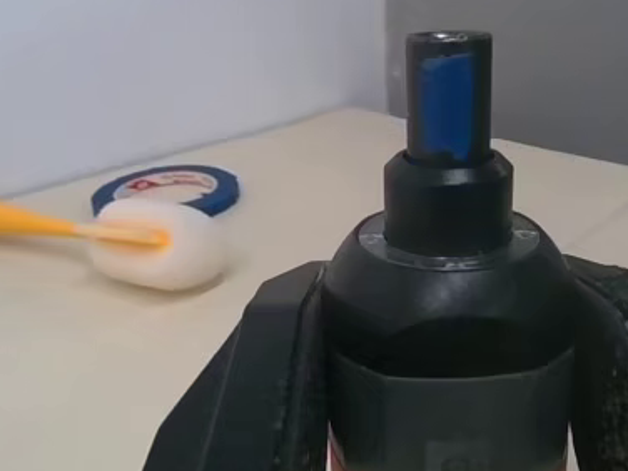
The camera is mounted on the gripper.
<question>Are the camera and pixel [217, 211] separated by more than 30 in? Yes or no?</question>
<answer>no</answer>
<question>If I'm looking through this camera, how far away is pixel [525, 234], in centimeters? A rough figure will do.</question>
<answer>8</answer>
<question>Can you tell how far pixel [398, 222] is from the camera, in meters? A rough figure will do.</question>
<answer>0.08</answer>
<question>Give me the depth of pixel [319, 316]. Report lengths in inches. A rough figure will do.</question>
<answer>3</answer>
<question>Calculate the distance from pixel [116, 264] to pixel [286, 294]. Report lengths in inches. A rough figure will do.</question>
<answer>13</answer>
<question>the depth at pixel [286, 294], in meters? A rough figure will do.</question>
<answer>0.08</answer>
